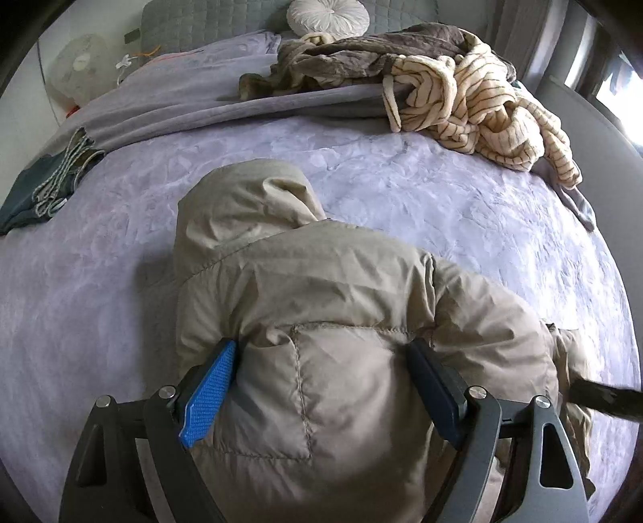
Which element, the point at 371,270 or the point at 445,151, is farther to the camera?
the point at 445,151

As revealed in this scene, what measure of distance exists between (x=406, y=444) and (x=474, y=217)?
28.5cm

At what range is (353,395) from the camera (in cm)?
9.4

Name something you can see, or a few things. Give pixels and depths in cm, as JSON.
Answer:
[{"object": "cream striped robe", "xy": [478, 105], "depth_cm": 30.0}, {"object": "lavender plush bedspread", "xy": [461, 193], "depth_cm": 29.7}, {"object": "beige padded hooded jacket", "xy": [321, 290], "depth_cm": 11.2}]

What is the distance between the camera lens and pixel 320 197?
0.849 feet

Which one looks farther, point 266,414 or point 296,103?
point 296,103

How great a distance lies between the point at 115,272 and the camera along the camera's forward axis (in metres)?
0.188

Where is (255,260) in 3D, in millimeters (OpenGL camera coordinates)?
(-34, 7, -120)

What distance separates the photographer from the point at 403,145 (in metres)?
0.354

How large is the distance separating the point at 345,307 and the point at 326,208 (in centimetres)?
16.3

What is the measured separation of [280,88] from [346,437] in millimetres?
462

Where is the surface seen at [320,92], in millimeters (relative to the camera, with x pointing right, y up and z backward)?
(-5, 281, -309)

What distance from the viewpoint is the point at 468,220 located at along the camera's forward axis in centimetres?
26.8

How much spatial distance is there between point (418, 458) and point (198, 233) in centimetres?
16.4

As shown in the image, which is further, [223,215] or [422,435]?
[223,215]

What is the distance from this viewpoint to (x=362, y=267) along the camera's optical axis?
0.117 meters

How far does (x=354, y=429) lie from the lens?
0.284 ft

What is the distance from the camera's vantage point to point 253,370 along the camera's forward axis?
101mm
